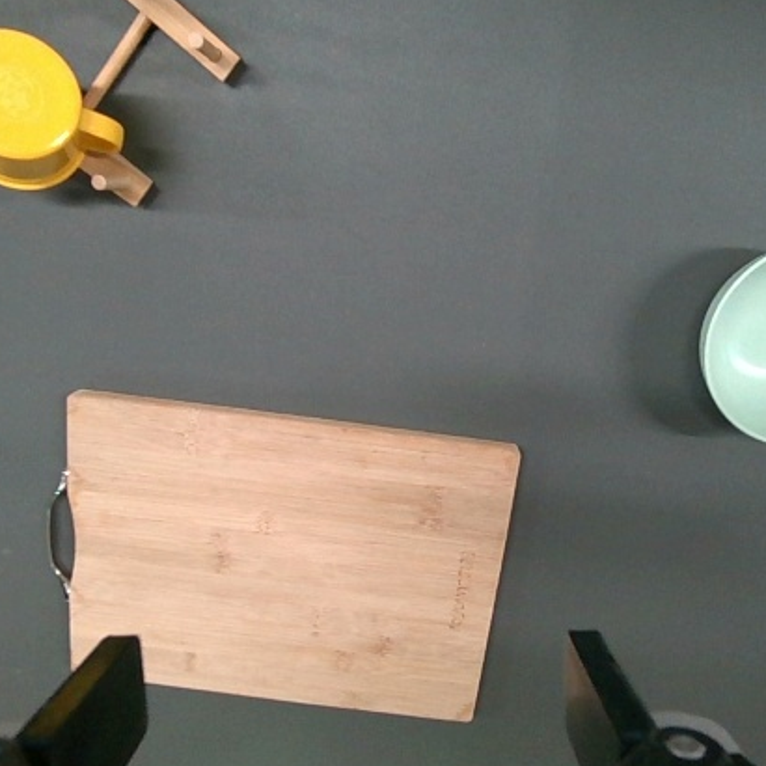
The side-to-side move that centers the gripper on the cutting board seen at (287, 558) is 8 centimeters left.
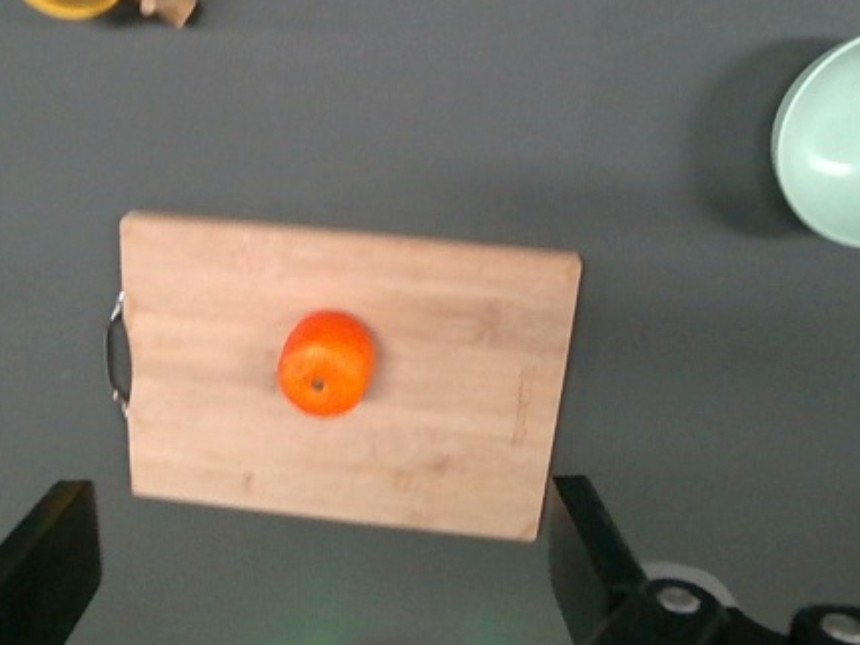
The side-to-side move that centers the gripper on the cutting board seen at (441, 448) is 6 centimeters right.
